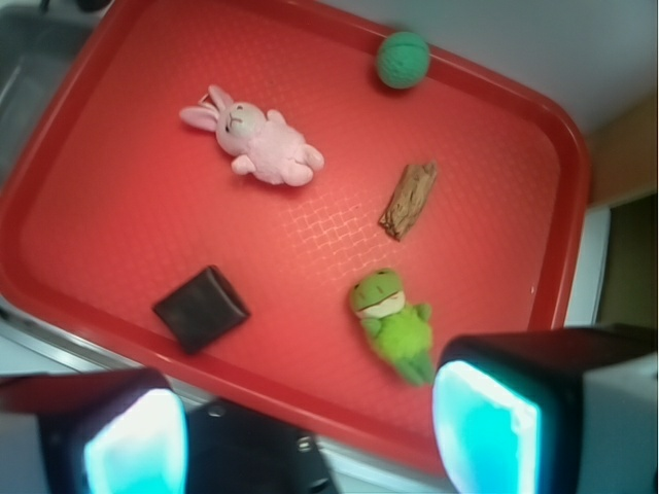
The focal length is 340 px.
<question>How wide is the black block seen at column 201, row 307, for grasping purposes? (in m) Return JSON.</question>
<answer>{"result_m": 0.052}</answer>
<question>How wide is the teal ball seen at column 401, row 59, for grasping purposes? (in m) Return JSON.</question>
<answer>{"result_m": 0.044}</answer>
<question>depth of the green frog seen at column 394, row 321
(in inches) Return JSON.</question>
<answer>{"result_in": 9.4}</answer>
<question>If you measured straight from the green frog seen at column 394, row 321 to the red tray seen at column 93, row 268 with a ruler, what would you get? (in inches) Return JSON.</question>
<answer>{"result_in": 8.9}</answer>
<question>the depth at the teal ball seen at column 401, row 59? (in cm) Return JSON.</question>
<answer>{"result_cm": 26.8}</answer>
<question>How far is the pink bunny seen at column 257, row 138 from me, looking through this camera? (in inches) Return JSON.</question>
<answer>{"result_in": 10.0}</answer>
